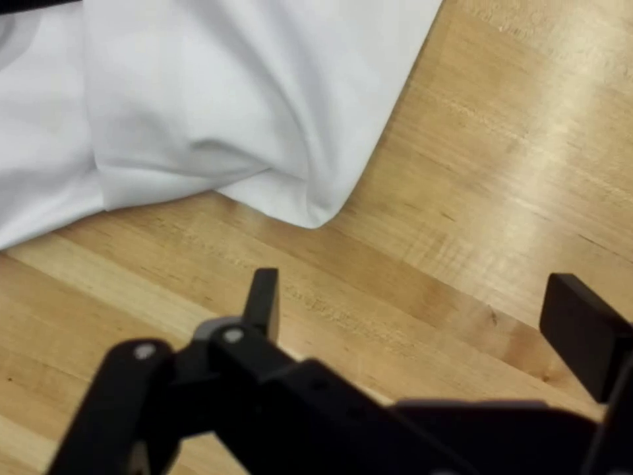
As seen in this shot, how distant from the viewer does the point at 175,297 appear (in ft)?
0.975

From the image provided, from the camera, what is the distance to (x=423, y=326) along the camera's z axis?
288 mm

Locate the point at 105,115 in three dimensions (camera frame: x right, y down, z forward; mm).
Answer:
(-103, -60, 239)

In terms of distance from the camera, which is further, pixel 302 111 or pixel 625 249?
pixel 625 249

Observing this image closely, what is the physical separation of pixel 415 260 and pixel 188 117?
14.6cm

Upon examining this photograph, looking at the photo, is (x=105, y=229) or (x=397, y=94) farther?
(x=105, y=229)

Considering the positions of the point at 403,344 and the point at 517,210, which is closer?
the point at 517,210

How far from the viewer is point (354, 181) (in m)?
0.243

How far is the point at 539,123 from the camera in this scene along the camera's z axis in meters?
0.259

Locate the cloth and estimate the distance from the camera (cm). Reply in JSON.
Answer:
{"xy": [199, 100], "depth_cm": 23.5}

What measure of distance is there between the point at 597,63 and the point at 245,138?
187 millimetres

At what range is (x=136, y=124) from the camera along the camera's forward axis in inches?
9.44

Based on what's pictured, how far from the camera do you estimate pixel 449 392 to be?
0.291 meters

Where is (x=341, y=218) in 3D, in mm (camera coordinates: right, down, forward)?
(15, -11, 280)

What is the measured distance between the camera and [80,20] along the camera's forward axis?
0.797ft

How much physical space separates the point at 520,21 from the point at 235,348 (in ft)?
0.766

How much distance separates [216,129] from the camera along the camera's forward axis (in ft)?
0.779

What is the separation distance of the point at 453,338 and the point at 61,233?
242mm
